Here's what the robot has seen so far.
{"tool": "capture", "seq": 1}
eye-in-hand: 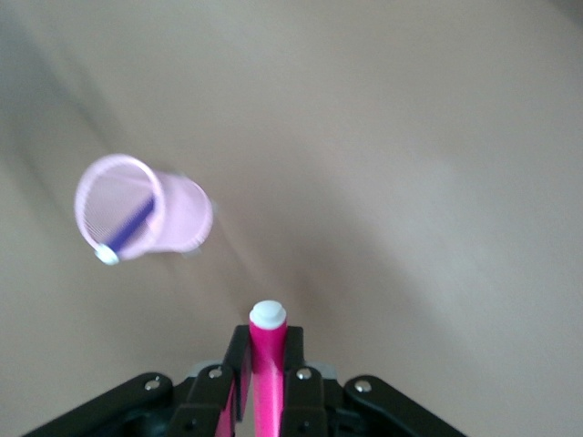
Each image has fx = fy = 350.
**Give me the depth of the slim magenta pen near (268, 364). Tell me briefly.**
Around 14.3 cm.

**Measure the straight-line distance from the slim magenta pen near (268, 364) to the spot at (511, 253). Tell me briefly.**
Estimated: 28.0 cm.

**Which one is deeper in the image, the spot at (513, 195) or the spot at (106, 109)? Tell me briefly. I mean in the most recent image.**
I think the spot at (106, 109).

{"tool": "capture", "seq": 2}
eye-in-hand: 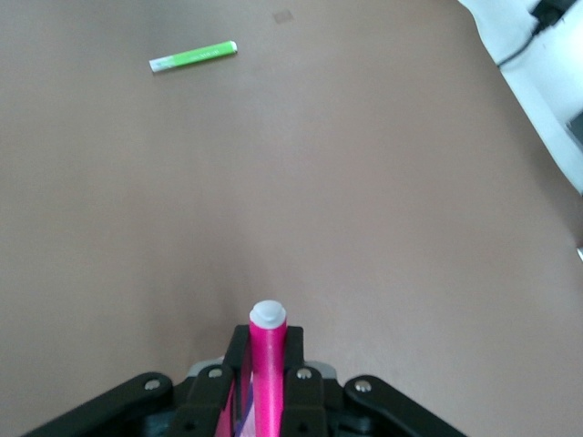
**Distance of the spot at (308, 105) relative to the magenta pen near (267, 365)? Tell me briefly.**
Best guess: 43.3 cm.

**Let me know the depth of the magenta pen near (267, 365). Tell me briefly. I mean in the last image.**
14.3 cm or so.

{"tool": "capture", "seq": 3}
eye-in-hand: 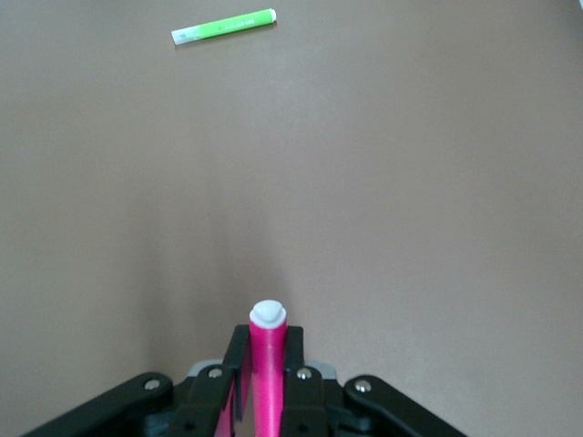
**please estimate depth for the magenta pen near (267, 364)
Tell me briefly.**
The magenta pen near (267, 364) sits about 14.4 cm away.

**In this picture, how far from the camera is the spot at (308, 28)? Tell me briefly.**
Close to 44.4 cm.

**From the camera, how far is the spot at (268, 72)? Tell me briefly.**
Estimated at 42.0 cm.

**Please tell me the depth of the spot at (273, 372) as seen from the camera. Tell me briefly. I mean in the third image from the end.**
About 14.4 cm.

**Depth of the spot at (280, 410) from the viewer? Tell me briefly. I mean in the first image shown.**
15.0 cm, roughly.

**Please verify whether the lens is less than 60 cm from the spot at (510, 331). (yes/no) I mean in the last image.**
Yes.

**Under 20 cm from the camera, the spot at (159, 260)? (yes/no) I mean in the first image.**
No.

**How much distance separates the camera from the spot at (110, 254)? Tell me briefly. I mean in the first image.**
Around 31.3 cm.

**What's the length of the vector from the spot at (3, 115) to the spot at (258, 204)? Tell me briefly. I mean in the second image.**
It's about 40.1 cm.

